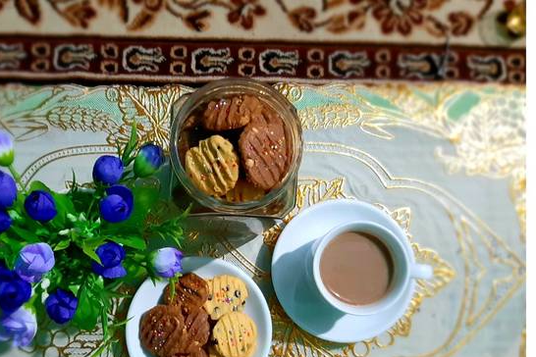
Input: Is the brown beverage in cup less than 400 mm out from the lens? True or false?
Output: False.
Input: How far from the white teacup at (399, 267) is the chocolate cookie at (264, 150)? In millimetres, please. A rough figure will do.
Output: 166
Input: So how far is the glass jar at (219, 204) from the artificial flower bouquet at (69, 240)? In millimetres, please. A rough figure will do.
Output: 134
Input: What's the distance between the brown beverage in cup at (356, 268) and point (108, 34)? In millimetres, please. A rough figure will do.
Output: 401
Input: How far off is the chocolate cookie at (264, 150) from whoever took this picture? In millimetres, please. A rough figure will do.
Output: 634
